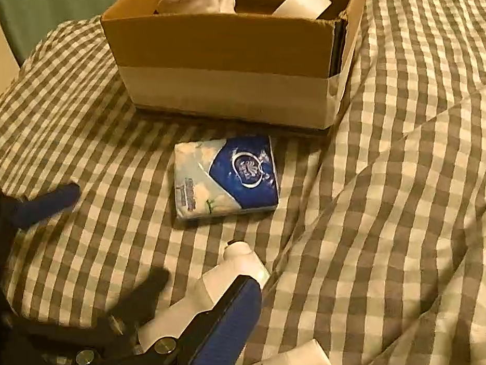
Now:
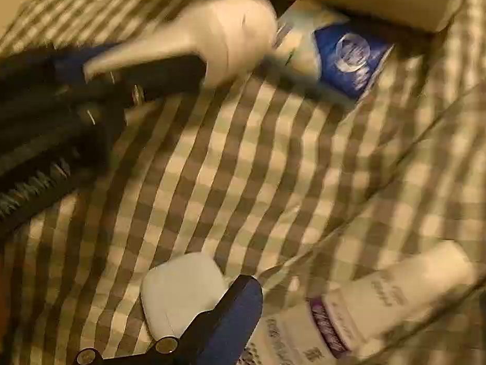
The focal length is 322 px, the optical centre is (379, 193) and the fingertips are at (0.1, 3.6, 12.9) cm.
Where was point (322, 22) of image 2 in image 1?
[214, 150]
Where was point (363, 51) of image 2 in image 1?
[259, 162]
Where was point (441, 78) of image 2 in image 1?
[328, 176]
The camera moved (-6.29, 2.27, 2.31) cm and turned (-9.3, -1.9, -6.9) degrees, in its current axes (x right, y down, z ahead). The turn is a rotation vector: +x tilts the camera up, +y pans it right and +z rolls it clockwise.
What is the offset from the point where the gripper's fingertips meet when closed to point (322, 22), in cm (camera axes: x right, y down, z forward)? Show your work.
In image 1: (214, 150)
Lens distortion: too large to triangulate
Estimated depth ≈ 17.5 cm
Right of the camera ≈ -3.5 cm
Down from the camera ≈ -10.4 cm
From the fingertips = (right, down, depth) - fingertips = (-3.5, -10.4, 17.5) - (0.1, 3.6, 12.9) = (-3.6, -14.0, 4.6) cm
Between the fingers? no
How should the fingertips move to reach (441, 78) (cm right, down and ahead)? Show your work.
In image 1: (328, 176)
Lens distortion: small
Without the rotation = (328, 176) rotated by (9.3, 1.9, 6.9) degrees = (343, 117)
Parallax in x = 343 - 441 = -98 px
Pixels from centre = 343 - 379 = -36 px
Depth = (focal length × move right - pixels from centre × move ahead) / parallax = (322 × (-6.29) - (-36) × 2.31) / (-98) = (-2025.38 - (-83.16)) / (-98) = -1942.22 / (-98) = 19.8 cm
Right of the camera ≈ 4.1 cm
Down from the camera ≈ -7.6 cm
From the fingertips = (right, down, depth) - fingertips = (4.1, -7.6, 19.8) - (0.1, 3.6, 12.9) = (4.0, -11.2, 6.9) cm
Between the fingers? no
